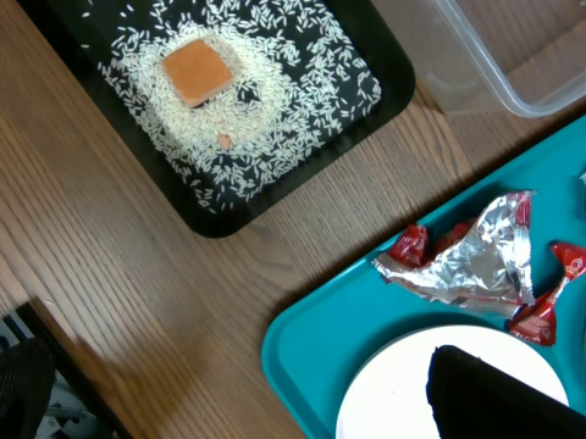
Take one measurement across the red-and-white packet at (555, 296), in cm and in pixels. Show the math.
Actual size ≈ 8.1 cm
Edge pixels: (531, 341), (582, 248)
Apparent size = √((582 - 531)² + (341 - 248)²) = 106 px
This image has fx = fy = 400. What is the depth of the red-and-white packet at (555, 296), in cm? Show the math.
Depth = focal length × actual size / apparent size = 400 × 8.1 / 106 = 30.6 cm
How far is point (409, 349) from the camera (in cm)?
32.5
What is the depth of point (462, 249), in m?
0.288
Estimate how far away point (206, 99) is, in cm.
30.3
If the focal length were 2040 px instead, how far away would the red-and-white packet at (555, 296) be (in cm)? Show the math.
Depth = focal length × actual size / apparent size = 2040 × 8.1 / 106 = 155.9 cm
